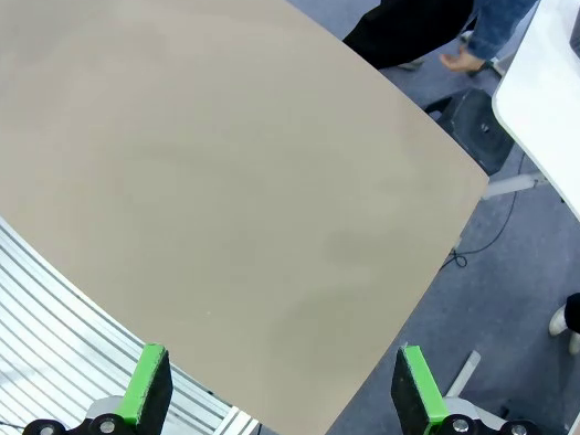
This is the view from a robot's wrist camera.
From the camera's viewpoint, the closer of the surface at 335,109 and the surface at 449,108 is the surface at 335,109.
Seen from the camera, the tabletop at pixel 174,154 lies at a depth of fifty-nine centimetres.
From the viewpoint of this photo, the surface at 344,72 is sixty-seven centimetres away.
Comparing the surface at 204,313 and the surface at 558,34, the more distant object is the surface at 558,34.
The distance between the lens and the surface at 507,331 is one hundred seventy-three centimetres.
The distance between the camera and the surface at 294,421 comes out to fifty-eight centimetres.
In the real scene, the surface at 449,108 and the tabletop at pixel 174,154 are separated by one hundred six centimetres, point to point.
